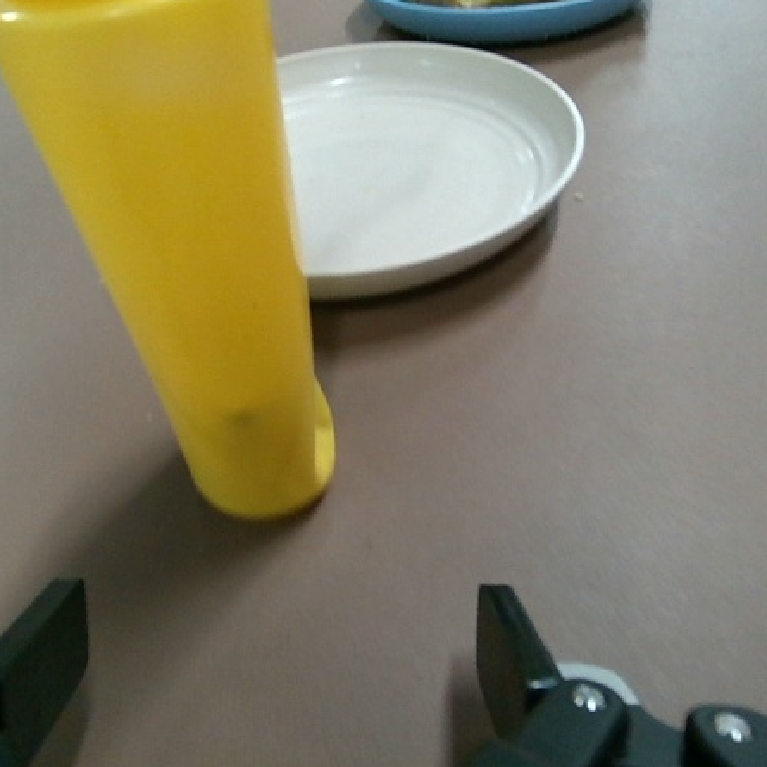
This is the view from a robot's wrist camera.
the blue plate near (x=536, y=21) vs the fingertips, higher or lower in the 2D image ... higher
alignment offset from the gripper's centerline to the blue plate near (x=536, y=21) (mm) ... right 127 and up 221
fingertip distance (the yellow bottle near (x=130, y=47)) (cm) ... 13
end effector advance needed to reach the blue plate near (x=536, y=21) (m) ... 0.23
